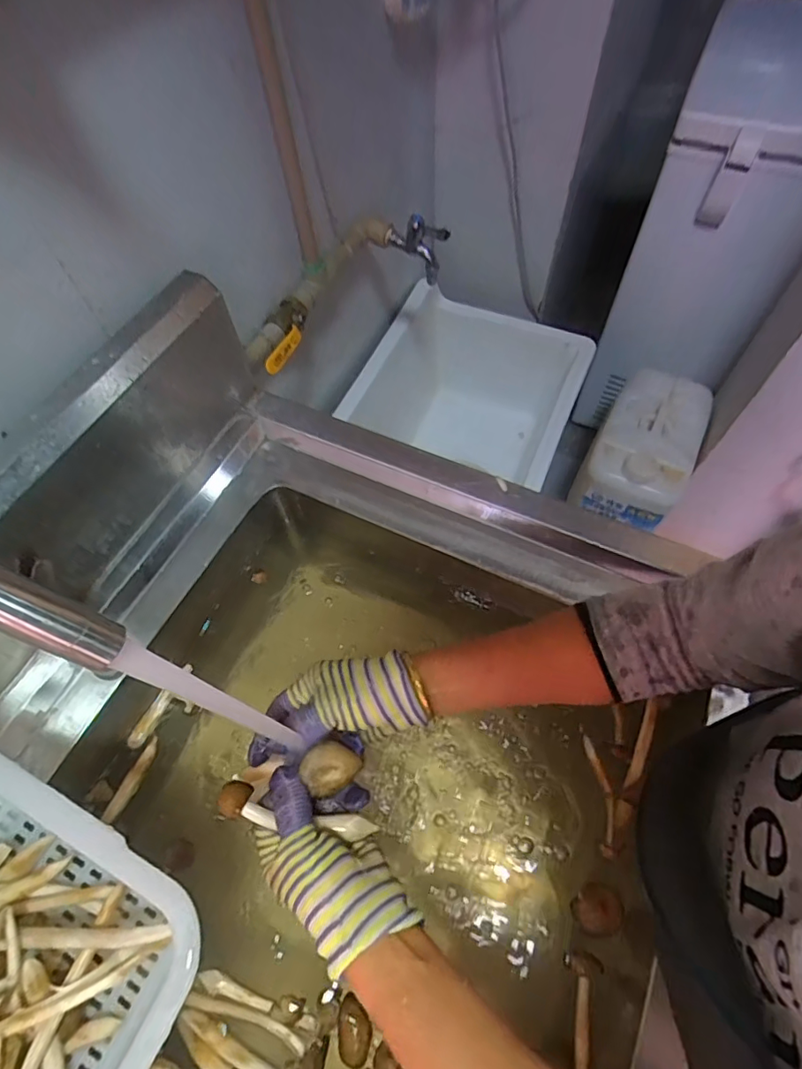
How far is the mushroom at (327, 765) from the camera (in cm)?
37.6
